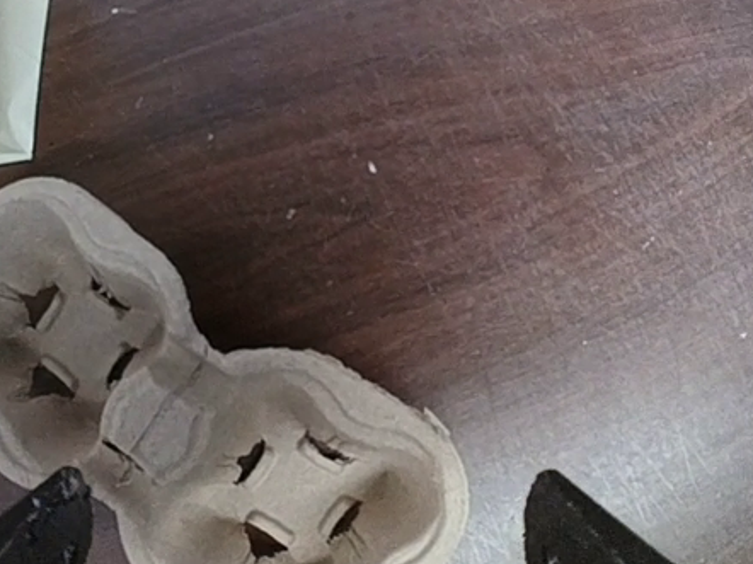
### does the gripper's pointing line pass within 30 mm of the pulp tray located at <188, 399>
no

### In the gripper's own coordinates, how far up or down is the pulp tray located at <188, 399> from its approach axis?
45 mm down

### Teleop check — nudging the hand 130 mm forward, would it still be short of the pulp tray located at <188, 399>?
no

